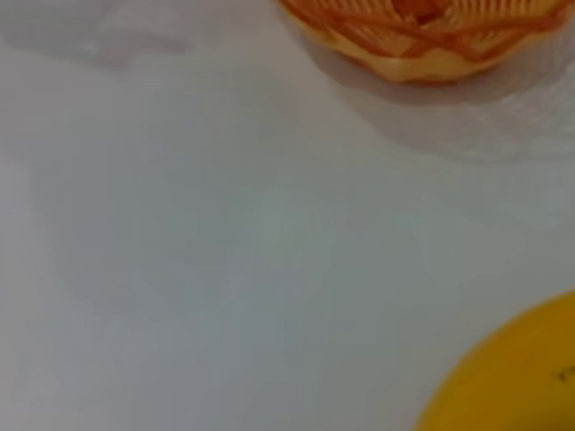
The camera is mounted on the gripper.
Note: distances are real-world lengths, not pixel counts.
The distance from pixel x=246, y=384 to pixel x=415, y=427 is five centimetres.
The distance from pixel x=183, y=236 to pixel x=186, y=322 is three centimetres.
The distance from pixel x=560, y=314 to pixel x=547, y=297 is two centimetres.
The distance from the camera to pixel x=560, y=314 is twenty-three centimetres.
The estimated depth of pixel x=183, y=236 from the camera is twenty-eight centimetres.
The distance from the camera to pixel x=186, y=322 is twenty-six centimetres.
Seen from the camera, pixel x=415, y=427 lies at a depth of twenty-three centimetres.
